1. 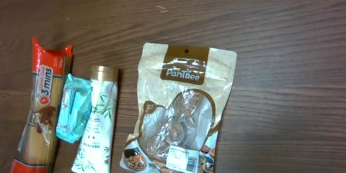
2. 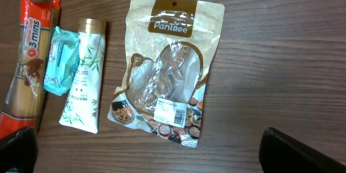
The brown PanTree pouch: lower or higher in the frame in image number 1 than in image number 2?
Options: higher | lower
lower

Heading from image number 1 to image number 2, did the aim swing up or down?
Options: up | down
down

